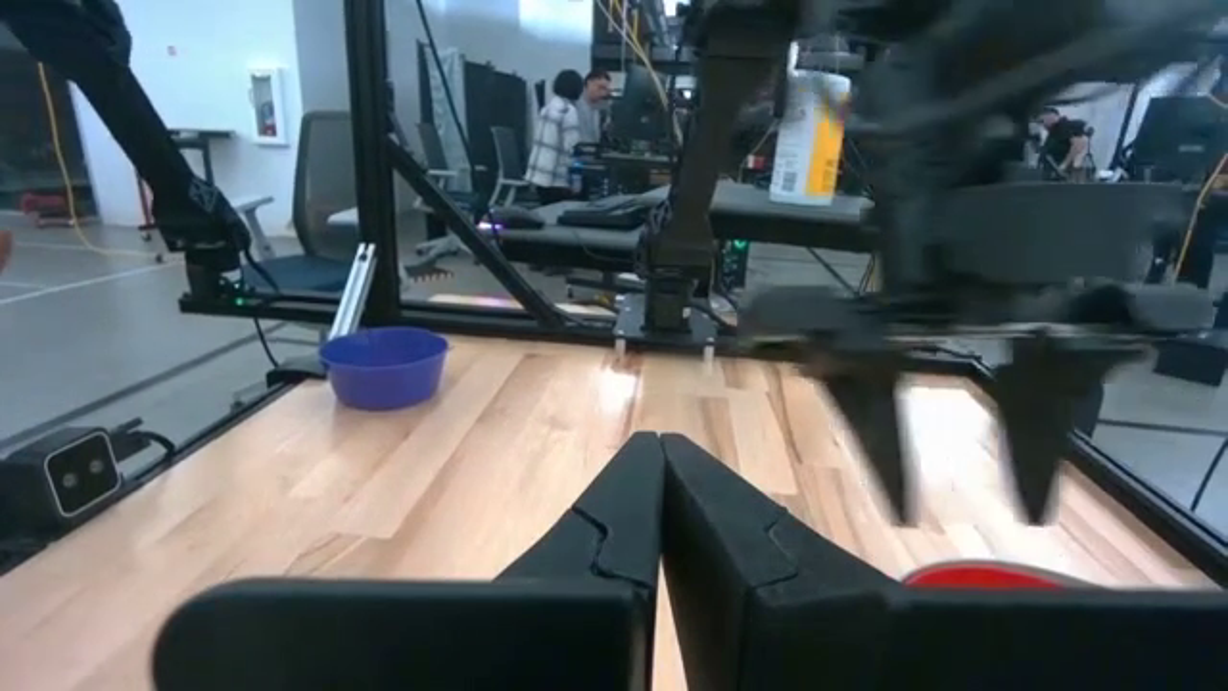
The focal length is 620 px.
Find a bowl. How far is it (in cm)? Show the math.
Location: (398, 384)
Opposite edges: (327, 368), (442, 368)
Size in pixels = 442 − 327 = 115 px
Physical size ≈ 10.0 cm
Distance = focal length × physical size / size in pixels = 620 × 10.0 / 115 = 53.9 cm
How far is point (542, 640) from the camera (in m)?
0.034
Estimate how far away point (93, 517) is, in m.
0.399
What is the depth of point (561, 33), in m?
4.504
